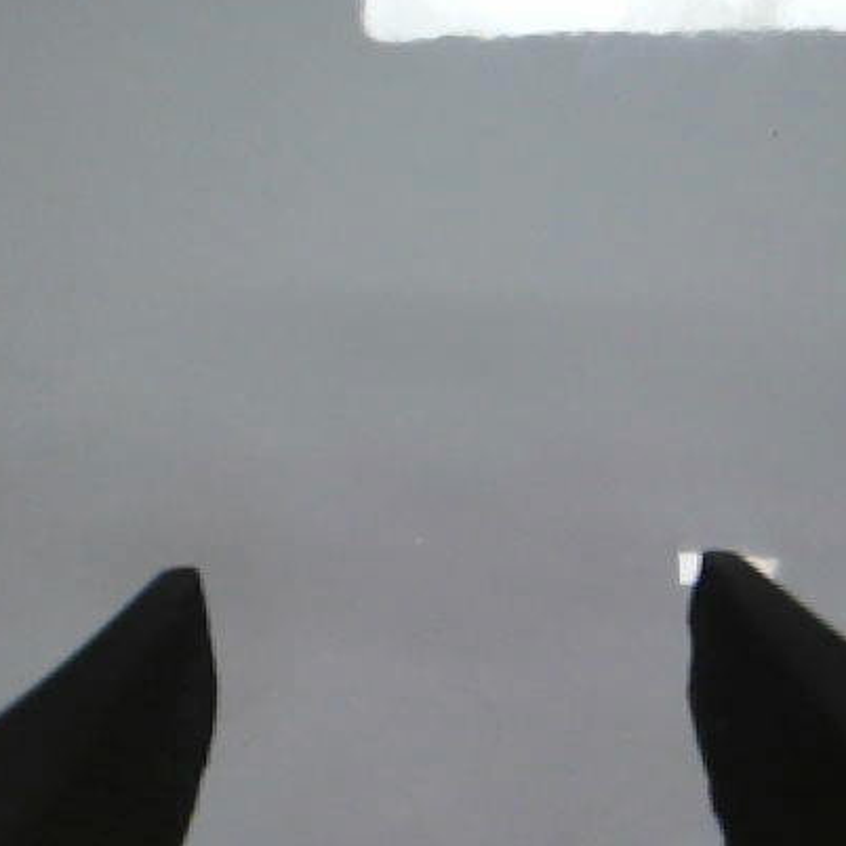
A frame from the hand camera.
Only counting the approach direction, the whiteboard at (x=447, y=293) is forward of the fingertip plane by 19.8 cm.
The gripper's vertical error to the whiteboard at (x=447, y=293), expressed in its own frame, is 2.1 cm down.
